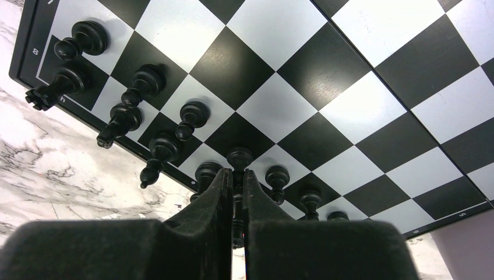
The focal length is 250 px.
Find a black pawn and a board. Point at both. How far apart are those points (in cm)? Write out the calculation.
Black pawn: pixel (88, 41), depth ≈ 11.6 cm
Board: pixel (342, 86), depth ≈ 12.4 cm
Offset in the image plane ≈ 12.2 cm
Depth offset = 12.4 - 11.6 = 0.8 cm
Total distance = sqrt(offset in the image plane^2 + depth offset^2) = sqrt(12.2^2 + 0.8^2) = 12.2 cm
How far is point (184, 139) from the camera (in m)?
0.13
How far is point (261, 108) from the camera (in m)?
0.14
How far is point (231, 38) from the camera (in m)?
0.12
